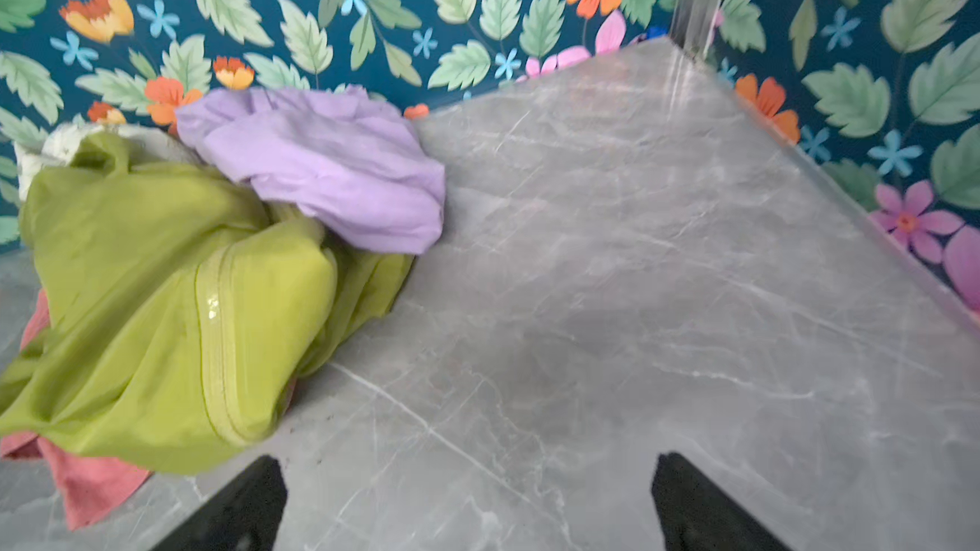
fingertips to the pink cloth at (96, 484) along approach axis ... 0.117 m
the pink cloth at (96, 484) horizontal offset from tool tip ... 0.268 m left
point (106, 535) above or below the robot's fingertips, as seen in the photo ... below
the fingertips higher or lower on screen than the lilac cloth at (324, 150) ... lower
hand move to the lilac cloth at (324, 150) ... 0.101 m left, 0.029 m up, 0.223 m forward
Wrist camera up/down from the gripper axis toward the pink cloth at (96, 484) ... down
